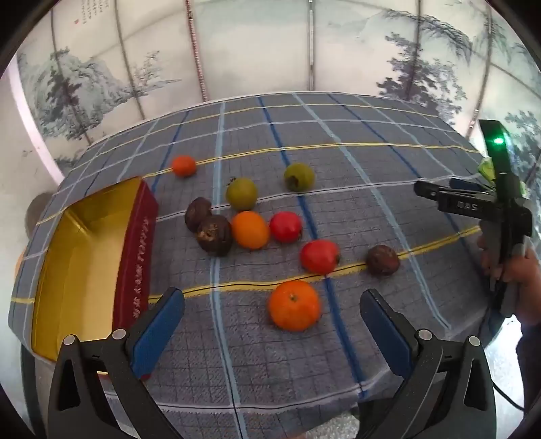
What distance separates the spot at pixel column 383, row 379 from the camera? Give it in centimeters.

11.9

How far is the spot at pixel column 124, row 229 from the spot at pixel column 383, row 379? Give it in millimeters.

344

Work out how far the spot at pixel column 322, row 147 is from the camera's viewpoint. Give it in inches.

12.6

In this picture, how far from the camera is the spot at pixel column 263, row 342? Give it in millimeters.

152

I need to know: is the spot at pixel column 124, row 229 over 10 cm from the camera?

yes

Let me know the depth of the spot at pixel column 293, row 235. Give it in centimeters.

19.7

